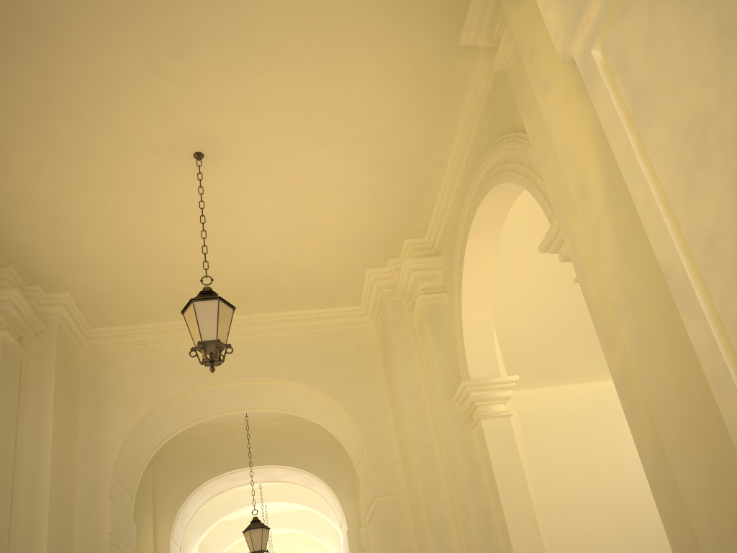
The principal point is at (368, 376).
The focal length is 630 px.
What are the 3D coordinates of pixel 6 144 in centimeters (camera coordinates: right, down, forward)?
(-352, -226, 613)

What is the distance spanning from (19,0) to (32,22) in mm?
190

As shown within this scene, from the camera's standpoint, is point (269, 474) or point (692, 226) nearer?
point (692, 226)

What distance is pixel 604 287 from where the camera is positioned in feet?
12.9

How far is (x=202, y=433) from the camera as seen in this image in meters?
13.7

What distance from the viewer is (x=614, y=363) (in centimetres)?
390

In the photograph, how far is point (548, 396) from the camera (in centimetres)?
1495

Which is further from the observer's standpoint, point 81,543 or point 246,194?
point 81,543

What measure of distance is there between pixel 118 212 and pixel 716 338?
270 inches

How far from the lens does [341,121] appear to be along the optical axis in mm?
6533

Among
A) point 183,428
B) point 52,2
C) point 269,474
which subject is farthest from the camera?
point 269,474

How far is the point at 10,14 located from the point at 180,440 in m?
9.66

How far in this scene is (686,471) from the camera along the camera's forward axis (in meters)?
2.79

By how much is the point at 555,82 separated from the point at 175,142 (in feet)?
13.9

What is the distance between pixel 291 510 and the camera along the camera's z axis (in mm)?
21975

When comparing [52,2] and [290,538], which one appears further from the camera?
[290,538]

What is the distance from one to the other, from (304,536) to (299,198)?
66.3 ft

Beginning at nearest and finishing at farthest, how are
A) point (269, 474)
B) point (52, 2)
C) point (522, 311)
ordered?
point (52, 2) → point (522, 311) → point (269, 474)

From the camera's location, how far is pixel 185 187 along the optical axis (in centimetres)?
704

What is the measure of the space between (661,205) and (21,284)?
8074 millimetres

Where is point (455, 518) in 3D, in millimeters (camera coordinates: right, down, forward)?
(1060, 1731, 7702)

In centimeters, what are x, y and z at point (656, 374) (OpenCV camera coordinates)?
(134, -1, 293)

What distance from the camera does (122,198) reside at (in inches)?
277
